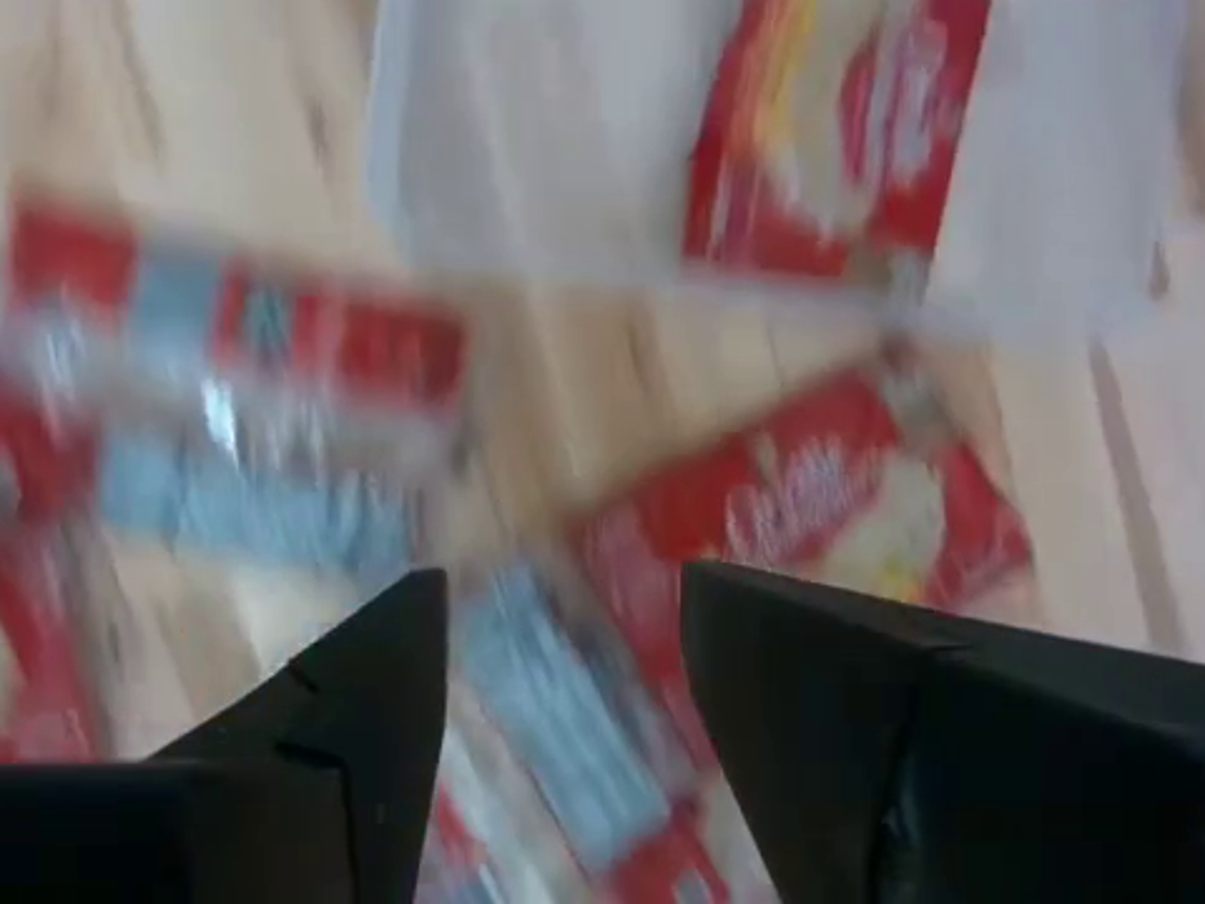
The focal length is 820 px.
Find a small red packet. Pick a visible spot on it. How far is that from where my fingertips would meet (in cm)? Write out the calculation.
Where the fingertips would meet: pixel (561, 601), depth ≈ 11.0 cm
Small red packet: pixel (834, 121), depth ≈ 30.9 cm
Ahead = object depth − fingertip depth = 30.9 − 11.0 = 19.9 cm
Right of the fingertips ≈ 12.3 cm
Down from the fingertips ≈ -14.8 cm
Distance = √(ahead² + right² + down²) = √(19.9² + 12.3² + (-14.8)²) = 27.7 cm
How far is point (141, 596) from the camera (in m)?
0.300
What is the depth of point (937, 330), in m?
0.319
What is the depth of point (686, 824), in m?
0.306
